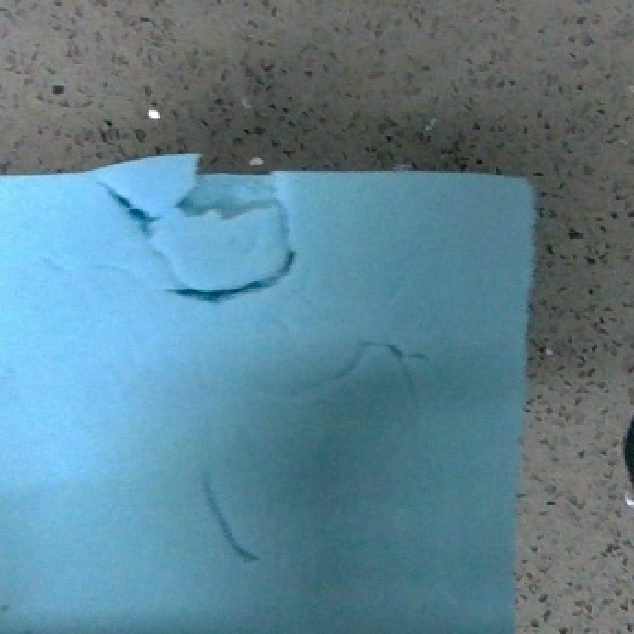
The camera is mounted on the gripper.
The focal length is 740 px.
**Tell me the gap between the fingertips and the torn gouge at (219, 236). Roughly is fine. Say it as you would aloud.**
four centimetres

